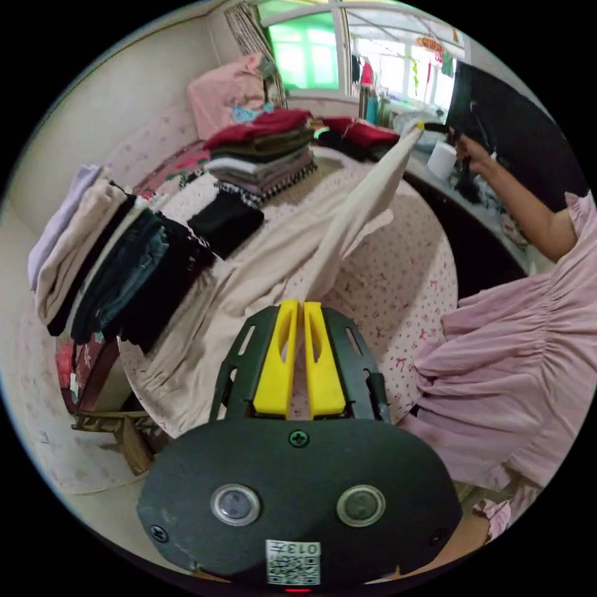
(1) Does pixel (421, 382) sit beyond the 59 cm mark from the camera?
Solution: No
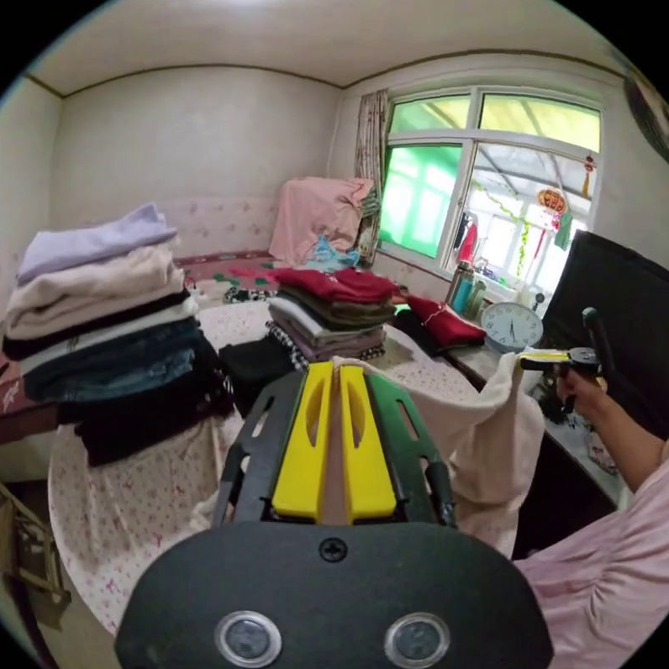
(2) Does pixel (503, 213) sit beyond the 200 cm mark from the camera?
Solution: Yes
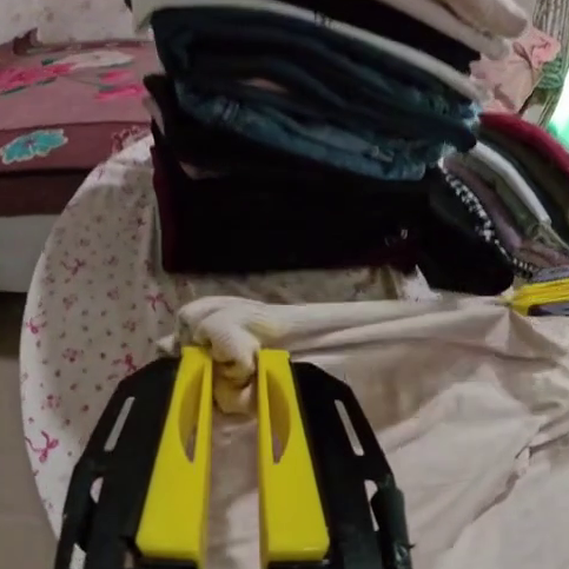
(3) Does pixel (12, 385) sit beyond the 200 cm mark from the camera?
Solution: No
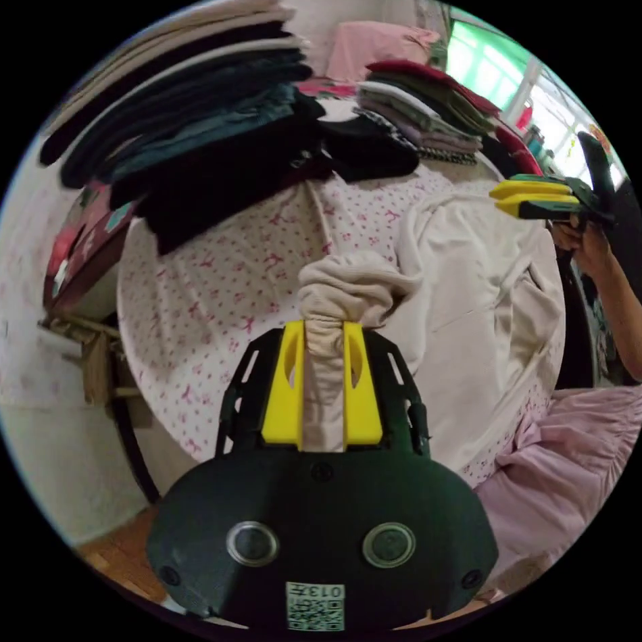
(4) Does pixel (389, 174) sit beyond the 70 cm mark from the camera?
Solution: No
